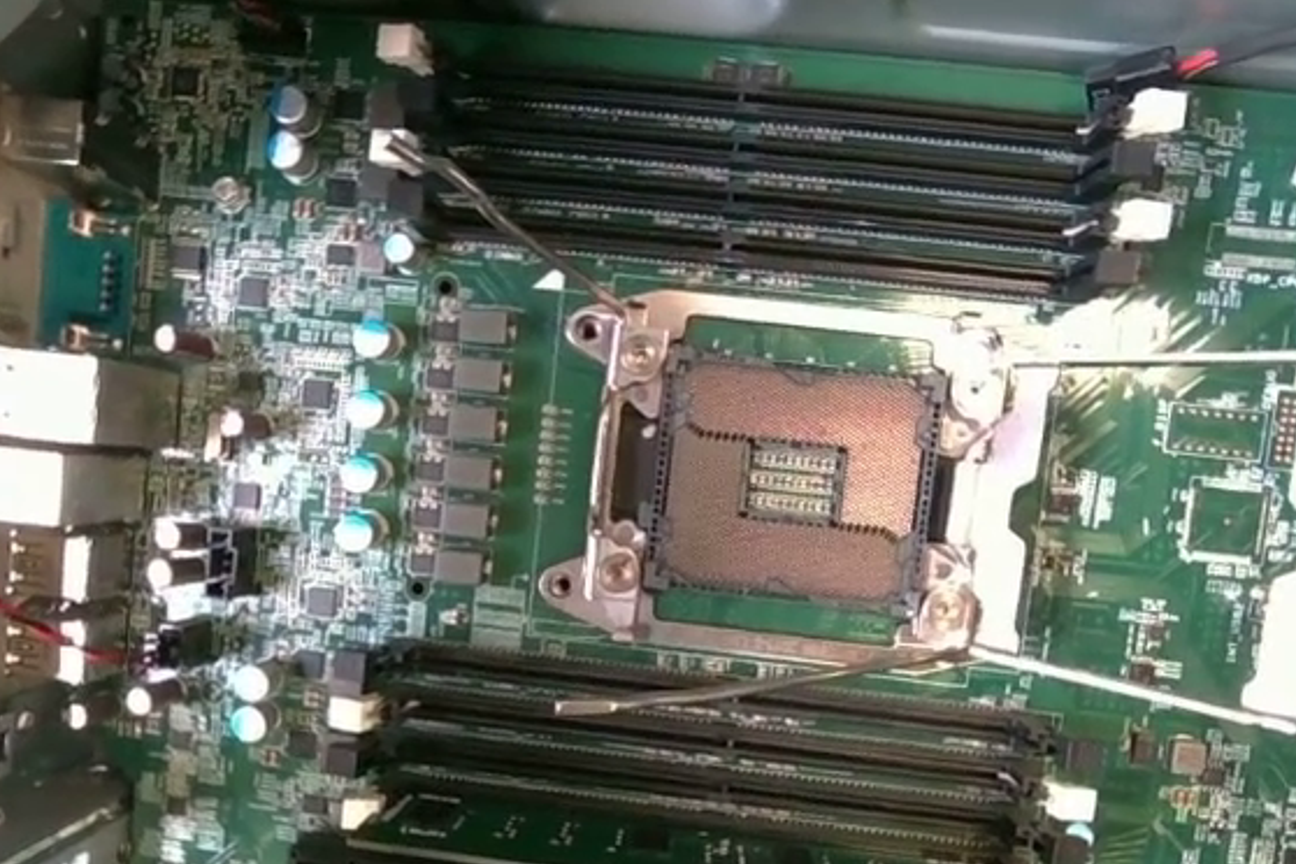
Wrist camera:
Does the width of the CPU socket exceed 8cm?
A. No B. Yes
A

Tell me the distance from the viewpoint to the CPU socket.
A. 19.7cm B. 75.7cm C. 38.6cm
A

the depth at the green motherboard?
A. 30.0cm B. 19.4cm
B

